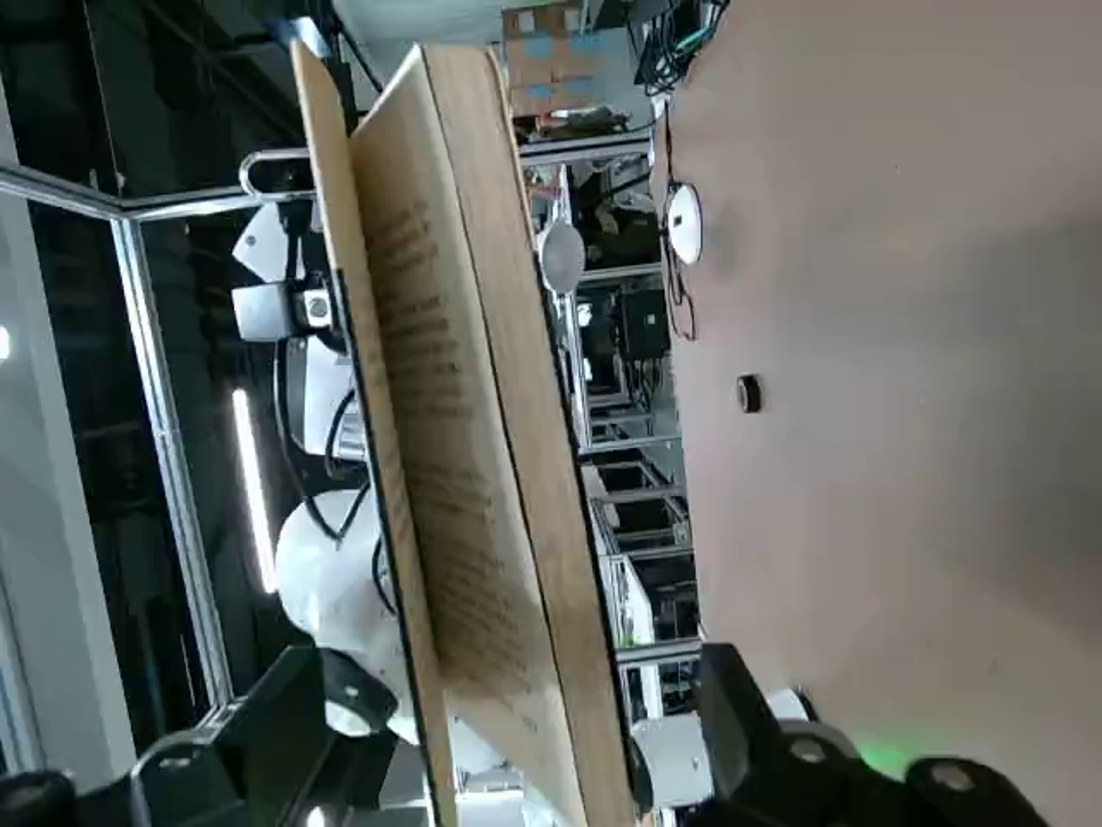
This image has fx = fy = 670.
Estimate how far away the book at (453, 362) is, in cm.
18.6
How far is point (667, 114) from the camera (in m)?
1.293
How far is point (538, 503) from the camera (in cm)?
16.6
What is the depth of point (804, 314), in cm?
77.0
